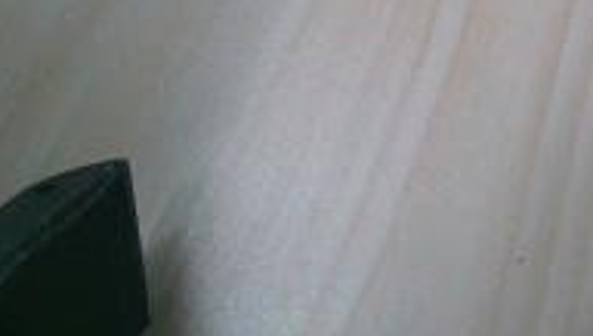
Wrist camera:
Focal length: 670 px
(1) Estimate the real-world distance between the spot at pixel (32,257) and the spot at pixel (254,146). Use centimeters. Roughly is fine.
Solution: 5 cm
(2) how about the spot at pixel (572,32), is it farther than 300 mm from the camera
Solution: no
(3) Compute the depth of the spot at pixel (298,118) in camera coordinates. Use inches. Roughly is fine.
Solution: 4 in
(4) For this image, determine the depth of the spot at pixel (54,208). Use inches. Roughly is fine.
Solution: 3 in
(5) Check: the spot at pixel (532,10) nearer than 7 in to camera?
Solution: yes
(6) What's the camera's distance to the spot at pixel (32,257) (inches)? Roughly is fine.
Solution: 3 in
